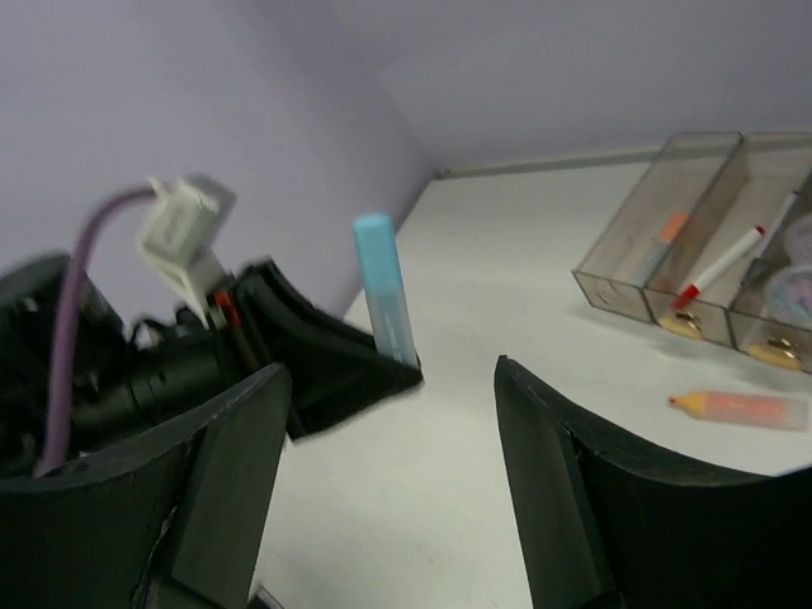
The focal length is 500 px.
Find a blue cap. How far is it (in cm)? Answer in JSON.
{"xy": [376, 248], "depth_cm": 27.5}
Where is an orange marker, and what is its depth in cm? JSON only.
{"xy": [763, 411], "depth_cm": 40.7}
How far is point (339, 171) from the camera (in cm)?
83.1
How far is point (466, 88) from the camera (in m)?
0.789
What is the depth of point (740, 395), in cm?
42.9
